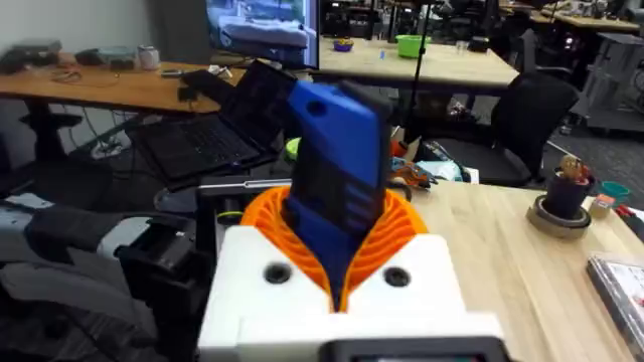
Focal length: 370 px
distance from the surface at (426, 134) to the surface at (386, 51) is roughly 0.64 m
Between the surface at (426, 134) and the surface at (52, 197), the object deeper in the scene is the surface at (426, 134).
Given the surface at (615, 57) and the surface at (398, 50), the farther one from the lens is the surface at (615, 57).
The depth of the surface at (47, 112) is 1.46 m.
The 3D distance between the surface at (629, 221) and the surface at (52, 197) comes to 1.96 m.
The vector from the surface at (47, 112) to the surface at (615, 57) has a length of 4.02 m.
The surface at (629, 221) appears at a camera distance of 1.20 m.
